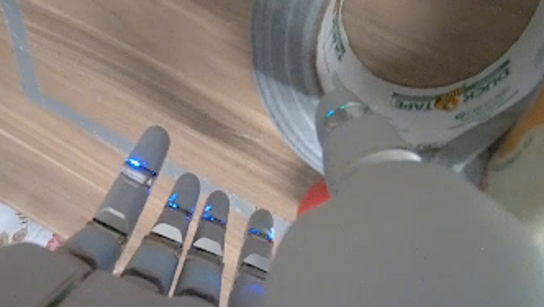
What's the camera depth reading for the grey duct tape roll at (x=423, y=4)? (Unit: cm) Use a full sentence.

The picture puts the grey duct tape roll at (x=423, y=4) at a depth of 18.3 centimetres.

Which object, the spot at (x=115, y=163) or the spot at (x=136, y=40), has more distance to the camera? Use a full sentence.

Of the spot at (x=115, y=163) and the spot at (x=136, y=40), the one with the larger depth is the spot at (x=115, y=163).

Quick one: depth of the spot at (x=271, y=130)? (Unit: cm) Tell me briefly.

The spot at (x=271, y=130) sits 24.7 centimetres from the camera.

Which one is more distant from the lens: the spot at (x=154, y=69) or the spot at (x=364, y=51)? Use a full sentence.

For the spot at (x=154, y=69) versus the spot at (x=364, y=51), the deeper object is the spot at (x=154, y=69).

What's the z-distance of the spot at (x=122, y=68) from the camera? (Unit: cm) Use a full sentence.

Seen from the camera, the spot at (x=122, y=68) lies at a depth of 25.8 centimetres.

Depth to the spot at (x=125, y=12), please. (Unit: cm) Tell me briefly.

The spot at (x=125, y=12) is at a depth of 23.2 centimetres.

